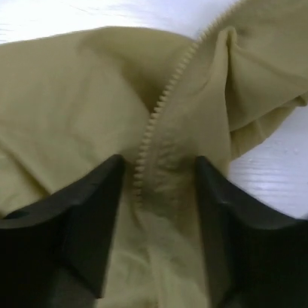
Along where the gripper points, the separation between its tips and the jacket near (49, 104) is 2.9 cm.
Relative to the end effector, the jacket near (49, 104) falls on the left.
